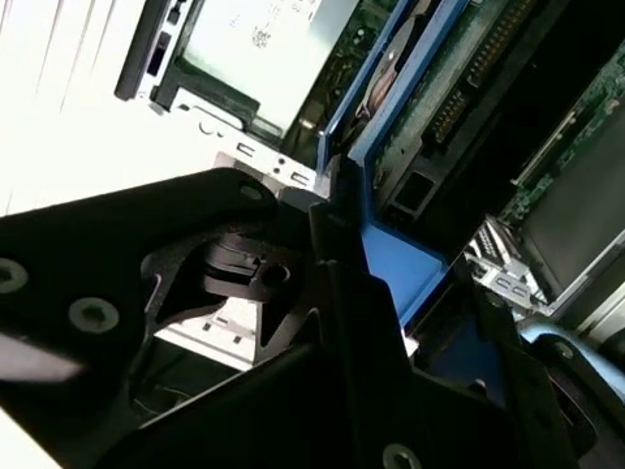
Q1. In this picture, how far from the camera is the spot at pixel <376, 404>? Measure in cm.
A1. 7.2 centimeters

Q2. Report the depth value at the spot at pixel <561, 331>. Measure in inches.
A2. 22.1 inches

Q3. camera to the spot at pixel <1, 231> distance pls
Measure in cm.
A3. 7.6 centimeters

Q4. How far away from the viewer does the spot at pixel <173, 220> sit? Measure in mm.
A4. 93 millimeters

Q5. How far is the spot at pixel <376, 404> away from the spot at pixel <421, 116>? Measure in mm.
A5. 86 millimeters

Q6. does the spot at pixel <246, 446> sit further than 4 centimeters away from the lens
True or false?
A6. true

